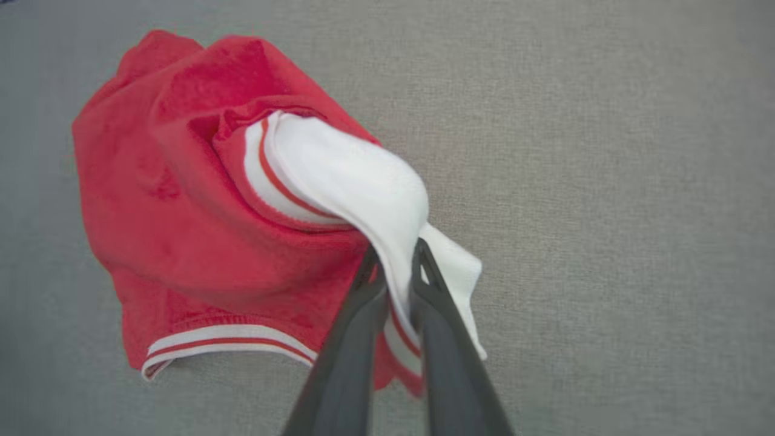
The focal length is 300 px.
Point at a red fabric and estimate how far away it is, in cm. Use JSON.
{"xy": [214, 262], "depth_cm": 14.2}
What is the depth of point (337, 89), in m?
0.231
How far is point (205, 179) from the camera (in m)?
0.117
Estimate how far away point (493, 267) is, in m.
0.185
